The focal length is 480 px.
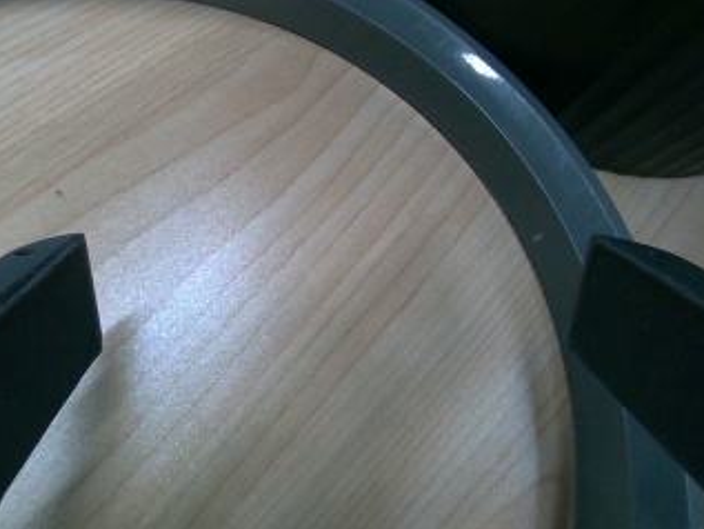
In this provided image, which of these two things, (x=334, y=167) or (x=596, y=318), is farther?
(x=334, y=167)

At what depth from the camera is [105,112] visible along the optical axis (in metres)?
0.127

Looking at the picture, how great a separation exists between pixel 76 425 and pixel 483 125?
131mm

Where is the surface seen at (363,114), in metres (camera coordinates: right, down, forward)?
(0.003, -0.046, 0.149)

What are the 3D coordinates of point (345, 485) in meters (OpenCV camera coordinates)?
(-0.002, 0.050, 0.108)

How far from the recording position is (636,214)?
162mm

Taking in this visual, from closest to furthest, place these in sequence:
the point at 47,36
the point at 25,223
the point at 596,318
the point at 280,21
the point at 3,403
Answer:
the point at 3,403, the point at 596,318, the point at 25,223, the point at 47,36, the point at 280,21

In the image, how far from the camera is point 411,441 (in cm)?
11.6

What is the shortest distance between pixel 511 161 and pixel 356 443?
8.8 cm

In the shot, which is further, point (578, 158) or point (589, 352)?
point (578, 158)

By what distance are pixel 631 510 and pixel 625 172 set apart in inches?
4.14

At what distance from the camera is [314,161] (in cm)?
13.8

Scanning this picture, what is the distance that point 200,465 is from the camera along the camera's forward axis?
10.2 cm

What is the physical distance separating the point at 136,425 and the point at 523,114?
0.417ft

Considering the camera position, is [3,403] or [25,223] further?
[25,223]

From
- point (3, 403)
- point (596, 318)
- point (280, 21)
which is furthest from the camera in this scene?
point (280, 21)

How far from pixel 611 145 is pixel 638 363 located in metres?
0.094

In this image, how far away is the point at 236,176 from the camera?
0.427 feet

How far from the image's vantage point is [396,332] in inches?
4.94

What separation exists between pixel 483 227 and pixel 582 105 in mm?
44

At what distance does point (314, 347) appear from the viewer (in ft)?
0.388

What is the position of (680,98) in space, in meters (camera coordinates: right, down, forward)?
(0.083, -0.042, 0.131)

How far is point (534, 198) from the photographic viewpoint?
0.458 ft
